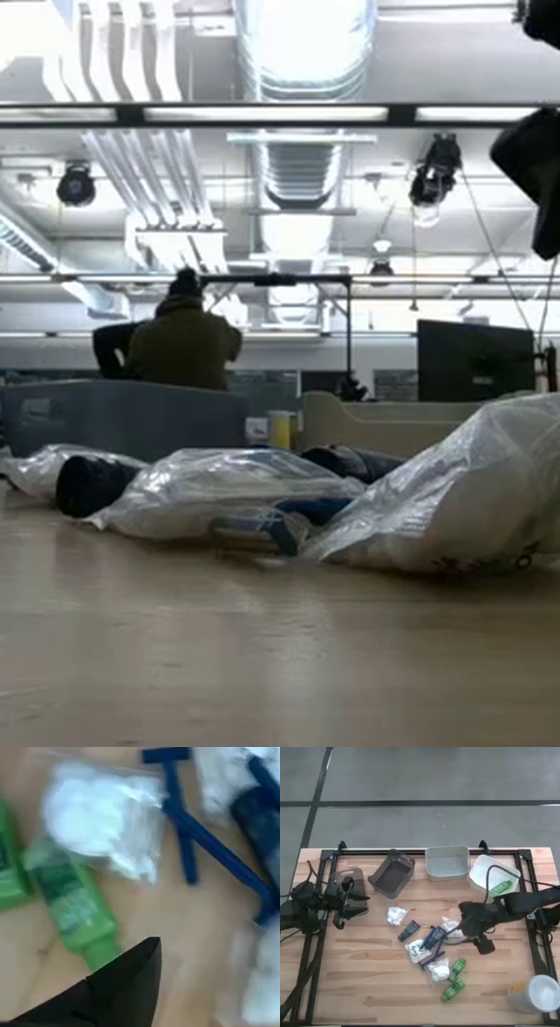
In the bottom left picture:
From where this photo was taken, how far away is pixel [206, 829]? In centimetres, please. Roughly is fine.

23 cm

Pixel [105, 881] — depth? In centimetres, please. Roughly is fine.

25 cm

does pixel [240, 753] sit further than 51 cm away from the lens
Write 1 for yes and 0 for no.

0

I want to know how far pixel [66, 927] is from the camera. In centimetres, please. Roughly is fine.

22 cm

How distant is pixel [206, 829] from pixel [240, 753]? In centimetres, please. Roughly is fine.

6 cm

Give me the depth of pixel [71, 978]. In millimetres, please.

236 mm

